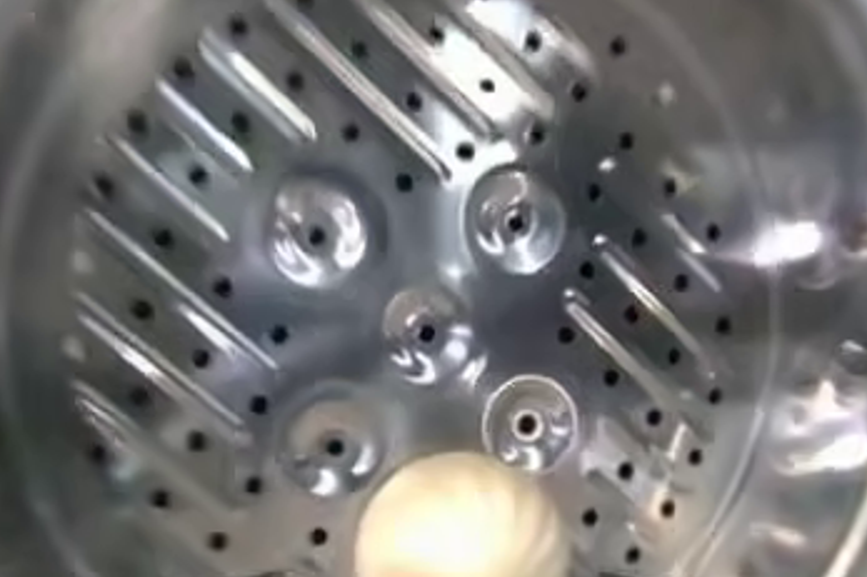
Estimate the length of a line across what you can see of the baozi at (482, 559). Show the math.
Actual size ≈ 7.3 cm
Opposite edges: (353, 559), (570, 559)
Apparent size = 570 - 353 = 217 px
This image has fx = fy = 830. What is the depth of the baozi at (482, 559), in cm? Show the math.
Distance from the camera = focal length · actual size / apparent size = 830 · 7.3 / 217 = 27.9 cm
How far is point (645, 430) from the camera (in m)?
0.316
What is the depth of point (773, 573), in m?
0.279
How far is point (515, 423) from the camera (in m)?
0.305
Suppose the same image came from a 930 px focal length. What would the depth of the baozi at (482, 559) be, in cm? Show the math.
Distance from the camera = focal length · actual size / apparent size = 930 · 7.3 / 217 = 31.3 cm
